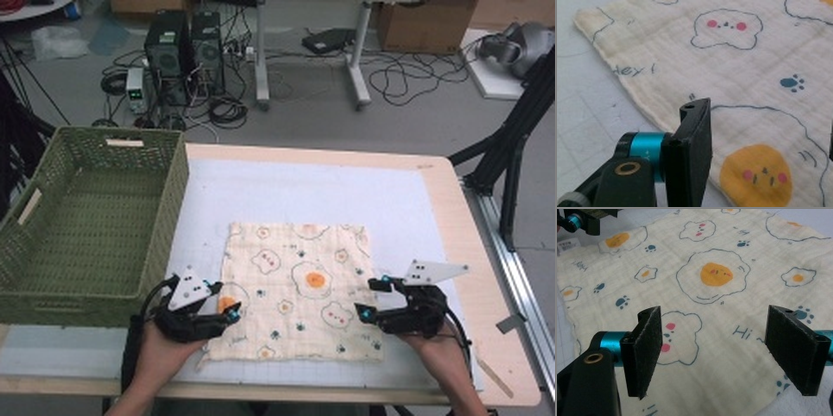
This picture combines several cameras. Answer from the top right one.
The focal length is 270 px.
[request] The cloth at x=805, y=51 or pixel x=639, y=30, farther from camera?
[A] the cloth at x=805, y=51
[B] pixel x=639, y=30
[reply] [B] pixel x=639, y=30
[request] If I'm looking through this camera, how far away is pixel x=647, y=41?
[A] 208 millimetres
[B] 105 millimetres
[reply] [A] 208 millimetres
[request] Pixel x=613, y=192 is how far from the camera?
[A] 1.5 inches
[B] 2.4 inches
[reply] [B] 2.4 inches
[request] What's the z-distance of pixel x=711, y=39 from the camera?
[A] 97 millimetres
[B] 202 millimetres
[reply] [B] 202 millimetres
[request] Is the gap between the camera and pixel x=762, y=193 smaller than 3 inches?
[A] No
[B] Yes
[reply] [A] No
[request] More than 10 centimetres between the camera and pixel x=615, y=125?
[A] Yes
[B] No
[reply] [A] Yes
